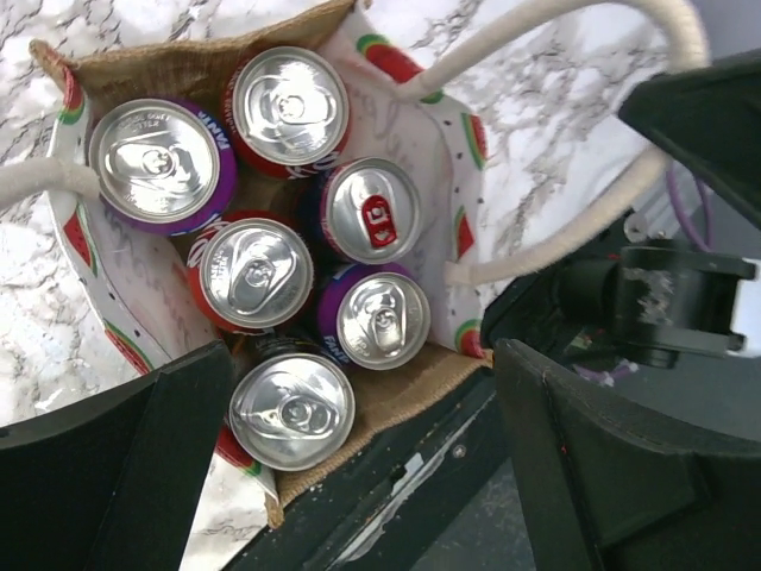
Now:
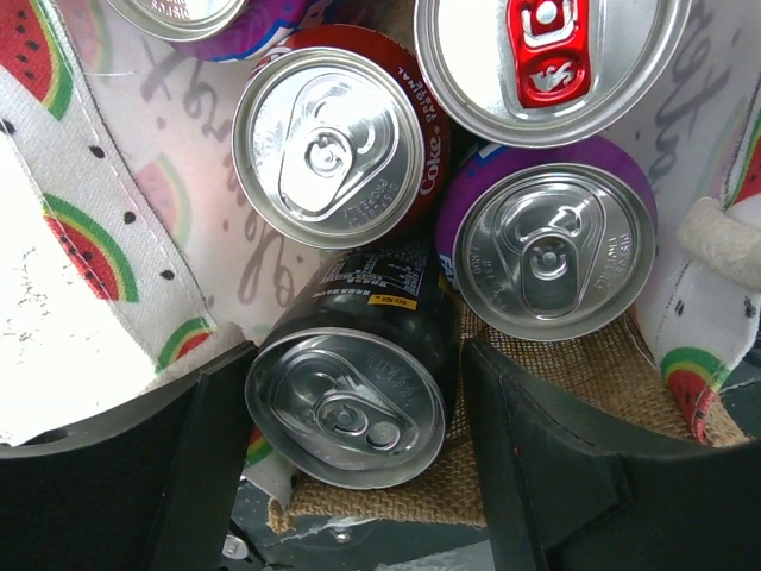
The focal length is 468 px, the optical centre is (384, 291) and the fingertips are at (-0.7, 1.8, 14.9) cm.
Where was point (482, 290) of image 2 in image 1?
[354, 347]
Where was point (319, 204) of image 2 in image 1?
[255, 302]
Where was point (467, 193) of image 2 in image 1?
[337, 294]
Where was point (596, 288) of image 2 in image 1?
[409, 332]
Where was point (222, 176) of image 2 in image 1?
[165, 308]
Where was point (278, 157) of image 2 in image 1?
[228, 278]
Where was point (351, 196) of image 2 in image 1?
[273, 295]
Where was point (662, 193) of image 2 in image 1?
[424, 275]
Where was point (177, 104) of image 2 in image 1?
[131, 269]
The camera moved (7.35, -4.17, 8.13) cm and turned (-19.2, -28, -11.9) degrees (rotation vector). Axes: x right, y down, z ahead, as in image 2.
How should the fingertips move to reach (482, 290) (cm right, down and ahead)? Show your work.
In image 1: (354, 347)
Lens distortion: small
Without the rotation = (354, 347) rotated by (19.2, 28, 11.9) degrees = (603, 202)
Disparity in x = 603 − 482 = 121 px
Pixels from centre = 603 − 384 = 219 px
Depth = (focal length × move right − pixels from centre × move ahead) / disparity = (468 × 7.35 − 219 × 8.13) / 121 = (3439.8 − 1780.47) / 121 = 1659.33 / 121 = 13.7 cm
Right of the camera = (x − centre x) × depth / focal length = (482 − 384) × 13.7 / 468 = 2.9 cm
Down from the camera = (y − centre y) × depth / focal length = (290 − 291) × 13.7 / 468 = 0.0 cm
Offset = (right, down, depth) − fingertips = (2.9, 0.0, 13.7) − (-0.7, 1.8, 14.9) = (3.6, -1.8, -1.2) cm
Between the fingers? no
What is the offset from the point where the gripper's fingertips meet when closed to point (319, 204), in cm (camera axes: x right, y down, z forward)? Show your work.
In image 1: (255, 302)
Lens distortion: small
Without the rotation = (255, 302) rotated by (19.2, 28, 11.9) degrees = (507, 135)
Disparity in x = 507 − 319 = 188 px
Pixels from centre = 507 − 384 = 123 px
Depth = (focal length × move right − pixels from centre × move ahead) / disparity = (468 × 7.35 − 123 × 8.13) / 188 = (3439.8 − 999.99) / 188 = 2439.81 / 188 = 13.0 cm
Right of the camera = (x − centre x) × depth / focal length = (319 − 384) × 13.0 / 468 = -1.8 cm
Down from the camera = (y − centre y) × depth / focal length = (204 − 291) × 13.0 / 468 = -2.4 cm
Offset = (right, down, depth) − fingertips = (-1.8, -2.4, 13.0) − (-0.7, 1.8, 14.9) = (-1.1, -4.2, -1.9) cm
Between the fingers? no
